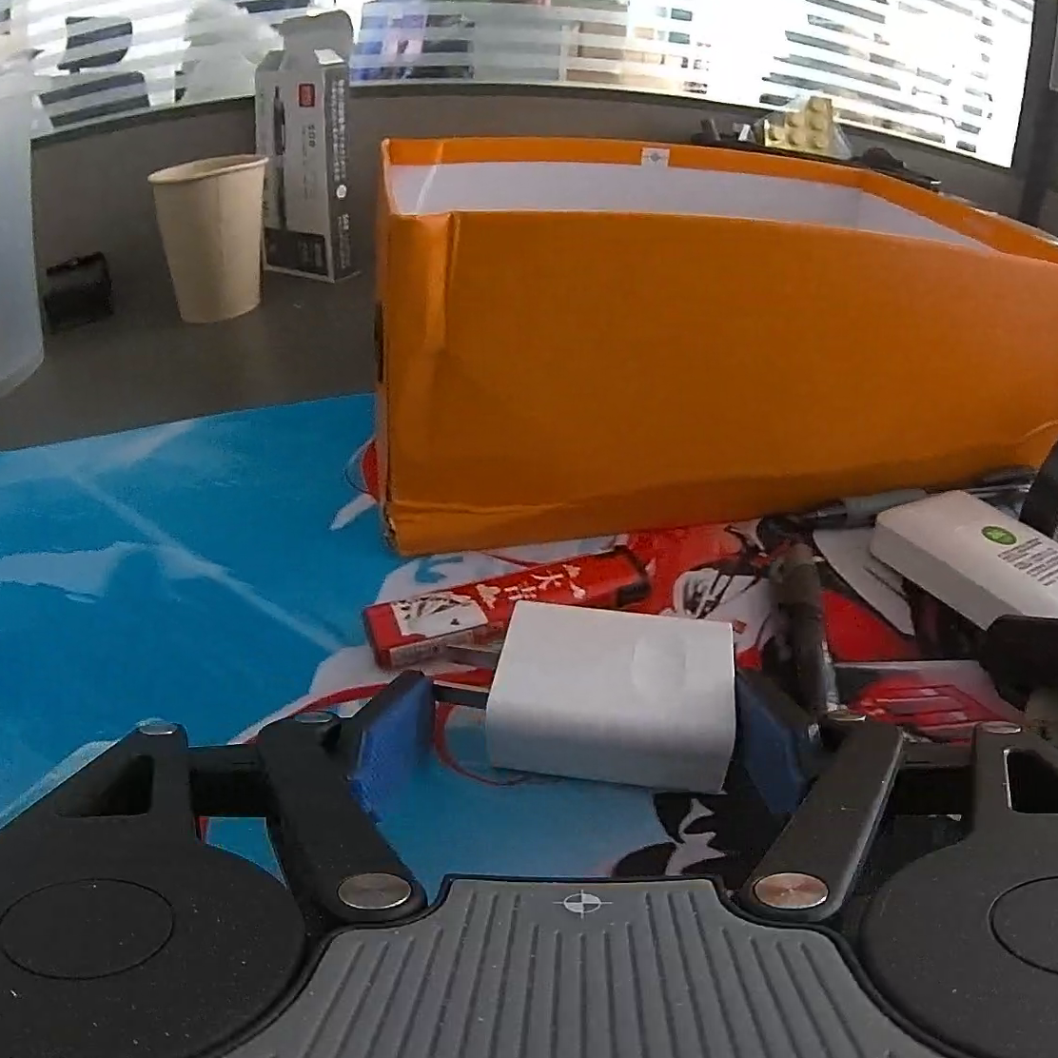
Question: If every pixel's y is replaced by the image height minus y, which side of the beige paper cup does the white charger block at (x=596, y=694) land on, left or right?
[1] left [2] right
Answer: [2]

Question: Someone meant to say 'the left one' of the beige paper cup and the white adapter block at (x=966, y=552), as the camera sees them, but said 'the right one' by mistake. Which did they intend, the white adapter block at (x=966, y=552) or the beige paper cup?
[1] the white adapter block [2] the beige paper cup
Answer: [2]

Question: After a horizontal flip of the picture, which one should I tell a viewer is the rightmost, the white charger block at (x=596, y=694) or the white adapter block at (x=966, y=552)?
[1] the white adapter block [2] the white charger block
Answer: [2]

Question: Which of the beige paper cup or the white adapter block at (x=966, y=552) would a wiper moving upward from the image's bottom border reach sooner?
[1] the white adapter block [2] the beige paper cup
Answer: [1]

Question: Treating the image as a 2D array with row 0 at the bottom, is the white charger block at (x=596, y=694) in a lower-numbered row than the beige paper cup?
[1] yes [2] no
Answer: [1]

